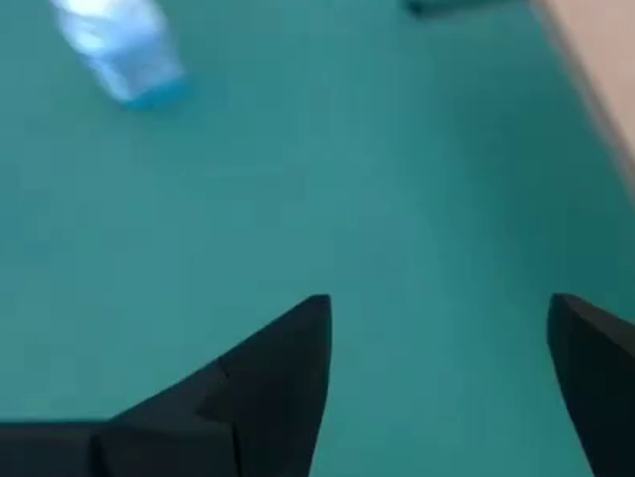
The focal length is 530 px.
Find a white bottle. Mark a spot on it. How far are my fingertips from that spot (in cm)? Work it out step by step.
Where the fingertips would meet: at (440, 312), depth: about 10.9 cm
White bottle: at (112, 20), depth: about 28.2 cm
Ahead = object depth - fingertip depth = 28.2 - 10.9 = 17.3 cm
Right of the fingertips: about -16.1 cm
Down from the fingertips: about -12.9 cm
Distance = sqrt(ahead^2 + right^2 + down^2) = sqrt(17.3^2 + (-16.1)^2 + (-12.9)^2) = 26.9 cm
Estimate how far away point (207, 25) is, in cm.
37.9
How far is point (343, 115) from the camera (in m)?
0.362
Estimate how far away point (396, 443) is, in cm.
29.3
